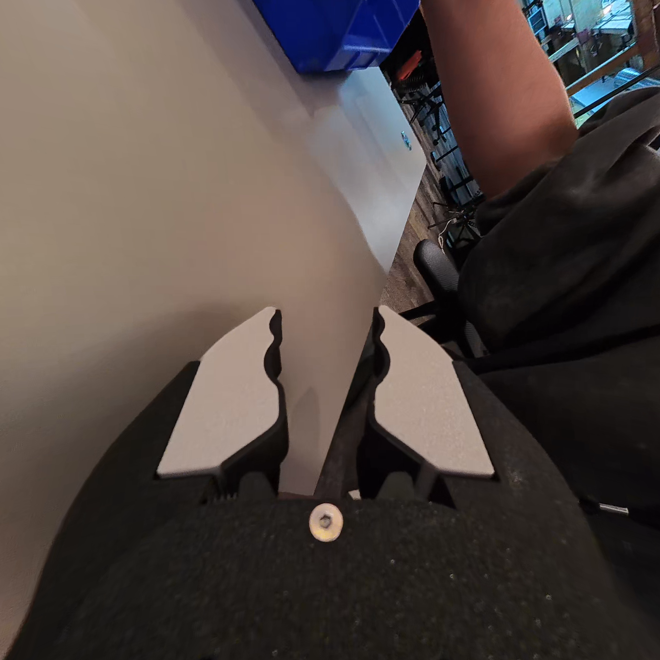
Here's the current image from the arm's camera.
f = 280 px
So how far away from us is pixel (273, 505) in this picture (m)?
0.051 m
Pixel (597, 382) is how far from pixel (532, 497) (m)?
0.228 m
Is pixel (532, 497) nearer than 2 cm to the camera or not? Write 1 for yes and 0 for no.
0
